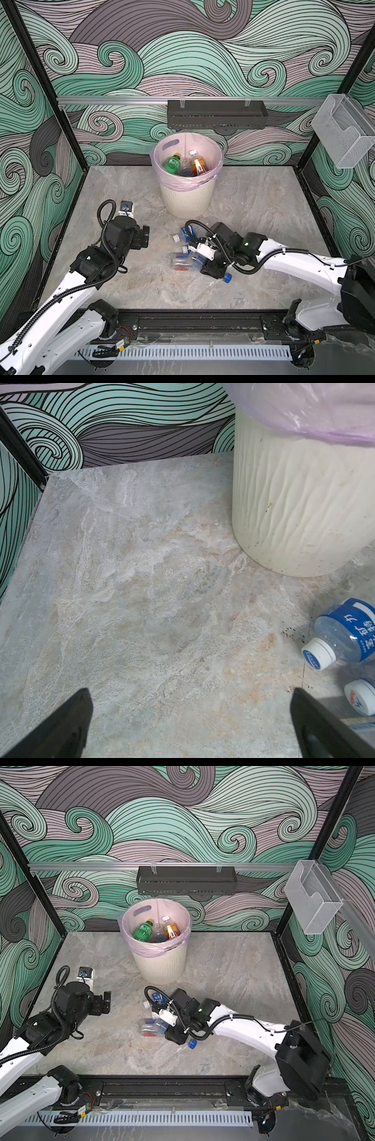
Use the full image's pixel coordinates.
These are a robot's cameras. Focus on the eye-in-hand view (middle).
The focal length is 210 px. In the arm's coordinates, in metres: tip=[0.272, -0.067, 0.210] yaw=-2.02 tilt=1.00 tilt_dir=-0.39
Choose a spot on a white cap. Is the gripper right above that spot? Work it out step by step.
White cap: at (320, 653)
Spot straight below the gripper: (202, 705)
Offset right in the picture ≈ 0.142 m
Offset up in the picture ≈ 0.047 m
Picture right, in the arm's axes = (cos(yaw), sin(yaw)) = (cos(-2.02), sin(-2.02)) = (-0.434, -0.901)
Picture up, in the arm's axes = (-sin(yaw), cos(yaw)) = (0.901, -0.434)
Move = offset right × picture right + offset up × picture up = 0.142 × (-0.434, -0.901) + 0.047 × (0.901, -0.434) = (-0.019, -0.148) m
New position = tip + move = (0.272, -0.067) + (-0.019, -0.148) = (0.253, -0.215) m
Length of the move = √((-0.019)² + (-0.148)²) = 0.149 m
Lined up (within 0.02 m)? 0.149 ≥ 0.02, so no
